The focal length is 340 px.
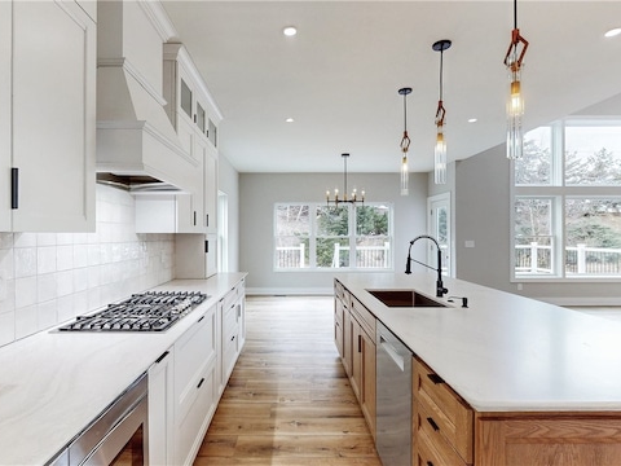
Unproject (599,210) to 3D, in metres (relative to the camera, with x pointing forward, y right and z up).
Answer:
(6.92, 5.49, 0.43)

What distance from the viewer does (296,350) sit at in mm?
4005

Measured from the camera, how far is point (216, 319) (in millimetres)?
2466

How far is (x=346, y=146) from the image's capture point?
17.9 feet

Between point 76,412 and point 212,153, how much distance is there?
3.06 metres

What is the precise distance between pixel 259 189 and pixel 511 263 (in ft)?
17.2

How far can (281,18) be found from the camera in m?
2.17

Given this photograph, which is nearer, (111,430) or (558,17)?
(111,430)

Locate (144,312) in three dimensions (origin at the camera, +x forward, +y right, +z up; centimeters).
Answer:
(190, -94, -45)

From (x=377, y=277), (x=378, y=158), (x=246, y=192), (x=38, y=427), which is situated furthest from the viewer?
(x=246, y=192)

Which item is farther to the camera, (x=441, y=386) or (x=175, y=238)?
(x=175, y=238)

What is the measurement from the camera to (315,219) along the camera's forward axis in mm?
7780

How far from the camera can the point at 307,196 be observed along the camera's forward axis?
305 inches

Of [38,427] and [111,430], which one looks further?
[111,430]

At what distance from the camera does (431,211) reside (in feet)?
25.3

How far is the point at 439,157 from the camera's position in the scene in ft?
8.49

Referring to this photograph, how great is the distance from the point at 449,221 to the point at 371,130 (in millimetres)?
3111

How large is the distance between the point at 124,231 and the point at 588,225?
7998 mm

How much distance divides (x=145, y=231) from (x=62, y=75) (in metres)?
1.55

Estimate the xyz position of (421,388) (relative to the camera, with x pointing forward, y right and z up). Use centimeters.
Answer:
(140, 44, -62)

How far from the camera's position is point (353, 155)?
6105mm

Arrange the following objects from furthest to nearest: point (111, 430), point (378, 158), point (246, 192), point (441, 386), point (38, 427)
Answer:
point (246, 192) > point (378, 158) > point (441, 386) > point (111, 430) > point (38, 427)

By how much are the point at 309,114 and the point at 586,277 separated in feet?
20.8
